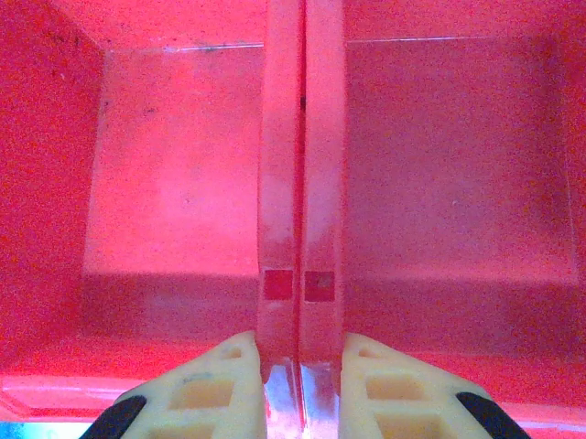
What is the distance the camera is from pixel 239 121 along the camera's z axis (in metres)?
0.172

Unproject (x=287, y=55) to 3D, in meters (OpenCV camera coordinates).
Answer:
(-0.002, -0.042, 0.092)

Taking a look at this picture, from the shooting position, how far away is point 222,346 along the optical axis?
0.082m

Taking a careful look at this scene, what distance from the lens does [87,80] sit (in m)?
0.173

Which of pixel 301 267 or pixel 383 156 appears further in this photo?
pixel 383 156

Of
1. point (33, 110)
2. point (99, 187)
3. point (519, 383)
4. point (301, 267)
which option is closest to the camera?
point (301, 267)

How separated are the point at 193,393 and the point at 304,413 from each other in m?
0.036

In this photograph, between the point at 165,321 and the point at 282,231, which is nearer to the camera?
the point at 282,231

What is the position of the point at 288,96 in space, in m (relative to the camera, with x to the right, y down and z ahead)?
(-0.002, -0.031, 0.090)

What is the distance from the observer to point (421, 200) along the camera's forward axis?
0.520ft

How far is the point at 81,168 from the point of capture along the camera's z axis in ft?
0.559

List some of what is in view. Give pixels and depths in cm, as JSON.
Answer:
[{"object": "double wall", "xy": [300, 183], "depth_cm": 8.9}]

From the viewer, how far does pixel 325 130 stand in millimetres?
87

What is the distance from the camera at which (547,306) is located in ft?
0.488

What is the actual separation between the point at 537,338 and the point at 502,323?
0.60 inches

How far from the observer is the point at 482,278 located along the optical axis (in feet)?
0.503

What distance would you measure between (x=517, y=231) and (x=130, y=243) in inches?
6.98

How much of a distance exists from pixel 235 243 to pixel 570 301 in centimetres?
14.6
